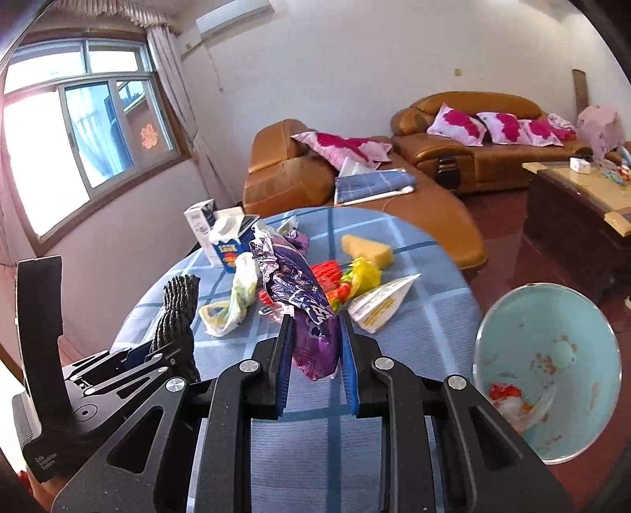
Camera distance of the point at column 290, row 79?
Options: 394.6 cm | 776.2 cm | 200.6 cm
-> 200.6 cm
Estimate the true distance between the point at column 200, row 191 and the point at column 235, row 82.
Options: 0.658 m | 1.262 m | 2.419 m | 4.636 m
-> 1.262 m
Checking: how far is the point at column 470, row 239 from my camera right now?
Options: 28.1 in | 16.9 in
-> 28.1 in
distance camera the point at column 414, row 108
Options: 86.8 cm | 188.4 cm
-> 188.4 cm
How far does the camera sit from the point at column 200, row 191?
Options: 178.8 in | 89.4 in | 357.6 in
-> 89.4 in
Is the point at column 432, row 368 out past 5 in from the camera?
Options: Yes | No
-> Yes
